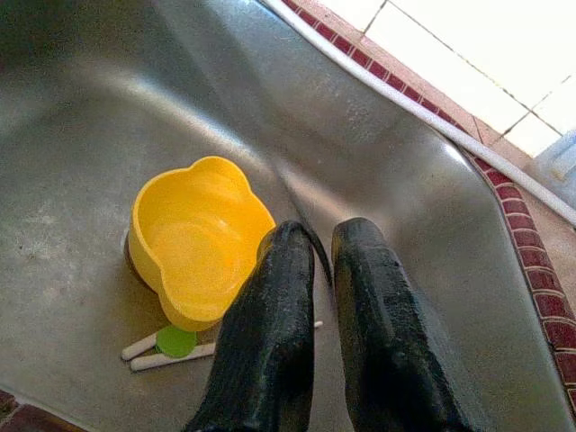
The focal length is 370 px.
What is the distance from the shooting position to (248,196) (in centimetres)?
28.8

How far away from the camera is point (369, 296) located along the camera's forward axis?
65 millimetres

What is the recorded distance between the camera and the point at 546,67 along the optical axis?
0.351 meters

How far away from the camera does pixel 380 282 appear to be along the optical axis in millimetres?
67

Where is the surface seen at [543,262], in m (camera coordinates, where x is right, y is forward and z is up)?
(0.173, 0.239, -0.033)

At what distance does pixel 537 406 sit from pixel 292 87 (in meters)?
0.284

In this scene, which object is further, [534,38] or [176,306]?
[534,38]

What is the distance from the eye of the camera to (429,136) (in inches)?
12.46

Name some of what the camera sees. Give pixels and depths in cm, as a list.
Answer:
- yellow bowl [195, 236]: 28.2 cm

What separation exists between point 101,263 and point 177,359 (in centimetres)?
8.7

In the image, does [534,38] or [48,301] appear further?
[534,38]

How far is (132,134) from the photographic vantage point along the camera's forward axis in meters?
0.328

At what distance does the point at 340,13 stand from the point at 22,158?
315mm

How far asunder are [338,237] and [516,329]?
190 millimetres

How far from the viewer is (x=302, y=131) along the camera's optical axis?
34.8 centimetres

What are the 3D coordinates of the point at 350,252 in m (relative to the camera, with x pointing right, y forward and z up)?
(0.014, 0.079, -0.009)

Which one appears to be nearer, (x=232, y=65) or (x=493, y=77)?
(x=232, y=65)

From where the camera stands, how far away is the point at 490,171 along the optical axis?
30.8 cm
